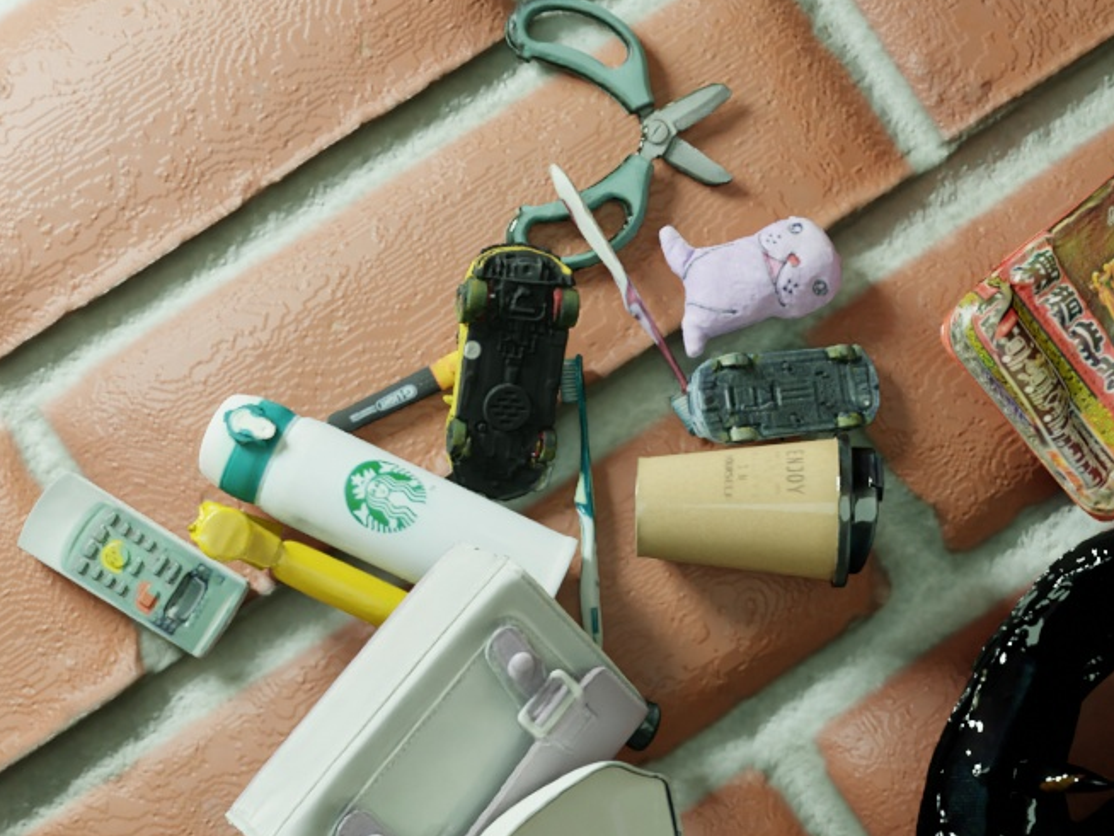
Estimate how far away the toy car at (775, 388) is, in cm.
95.8
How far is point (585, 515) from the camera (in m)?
0.954
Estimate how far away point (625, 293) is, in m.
0.948
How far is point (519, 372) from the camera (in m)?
0.917
